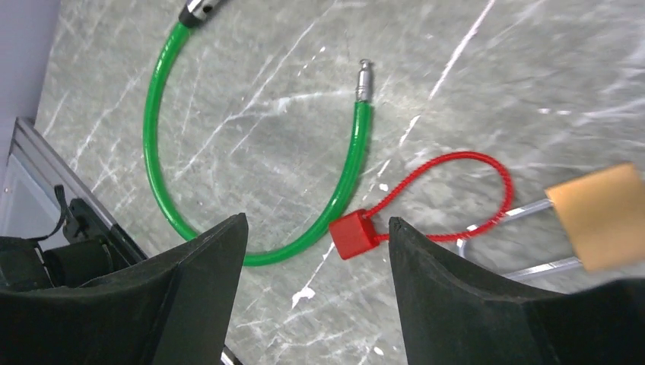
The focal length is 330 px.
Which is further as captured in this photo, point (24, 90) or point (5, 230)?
point (5, 230)

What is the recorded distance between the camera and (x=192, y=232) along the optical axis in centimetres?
37.2

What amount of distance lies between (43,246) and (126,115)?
0.30 meters

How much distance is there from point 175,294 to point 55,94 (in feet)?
1.84

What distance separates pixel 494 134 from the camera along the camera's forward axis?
230mm

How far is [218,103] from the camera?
33.9 cm

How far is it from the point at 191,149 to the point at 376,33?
23.1cm

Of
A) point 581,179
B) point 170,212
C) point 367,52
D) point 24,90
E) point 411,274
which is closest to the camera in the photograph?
point 411,274

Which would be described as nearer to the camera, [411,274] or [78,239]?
[411,274]

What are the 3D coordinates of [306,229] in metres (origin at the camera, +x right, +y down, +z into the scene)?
(-0.021, 0.045, 0.306)

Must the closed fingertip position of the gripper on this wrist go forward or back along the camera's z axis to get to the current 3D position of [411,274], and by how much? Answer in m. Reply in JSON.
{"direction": "back", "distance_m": 0.043}

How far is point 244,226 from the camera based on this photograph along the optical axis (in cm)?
14.7

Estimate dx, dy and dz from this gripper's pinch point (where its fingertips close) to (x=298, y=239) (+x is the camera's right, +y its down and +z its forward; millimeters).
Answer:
(-21, 34, 151)

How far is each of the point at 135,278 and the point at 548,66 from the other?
25.1 centimetres

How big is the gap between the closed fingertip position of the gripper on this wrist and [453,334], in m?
0.09

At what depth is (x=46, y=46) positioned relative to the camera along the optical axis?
1.584 feet

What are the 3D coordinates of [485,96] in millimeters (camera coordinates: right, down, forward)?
(110, -59, 230)

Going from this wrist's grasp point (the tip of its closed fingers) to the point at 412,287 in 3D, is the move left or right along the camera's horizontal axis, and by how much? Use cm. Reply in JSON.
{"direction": "right", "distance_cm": 3.2}

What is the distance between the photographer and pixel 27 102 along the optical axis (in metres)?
0.52

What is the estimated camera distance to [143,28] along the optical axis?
1.247ft

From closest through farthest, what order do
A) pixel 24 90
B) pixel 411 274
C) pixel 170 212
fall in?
pixel 411 274 → pixel 170 212 → pixel 24 90

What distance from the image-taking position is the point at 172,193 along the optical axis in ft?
1.26

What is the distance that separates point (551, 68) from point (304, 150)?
0.635ft

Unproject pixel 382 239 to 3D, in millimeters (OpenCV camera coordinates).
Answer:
(42, 46, 257)

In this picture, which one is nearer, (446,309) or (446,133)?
(446,309)

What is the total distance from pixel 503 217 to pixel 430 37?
0.460 feet

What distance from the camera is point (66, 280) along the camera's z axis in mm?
377
